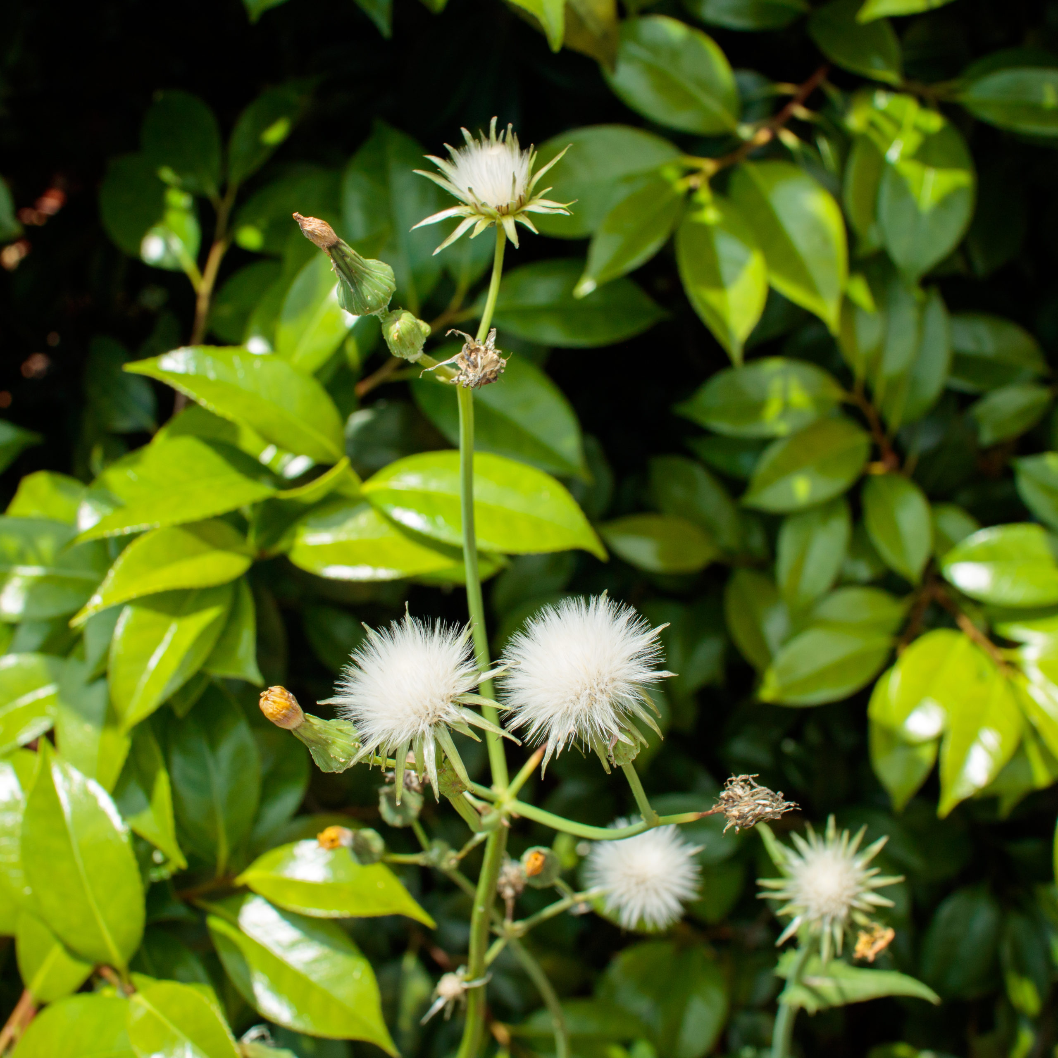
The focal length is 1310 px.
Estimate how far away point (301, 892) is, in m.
0.303
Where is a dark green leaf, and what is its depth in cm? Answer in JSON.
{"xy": [82, 866], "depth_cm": 29.7}
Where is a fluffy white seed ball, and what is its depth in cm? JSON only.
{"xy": [644, 877], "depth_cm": 27.9}
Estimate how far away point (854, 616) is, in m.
0.356
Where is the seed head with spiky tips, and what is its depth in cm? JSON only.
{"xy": [491, 185], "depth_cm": 23.0}
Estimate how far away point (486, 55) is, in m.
0.364
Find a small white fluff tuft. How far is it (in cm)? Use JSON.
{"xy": [582, 672], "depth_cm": 22.2}
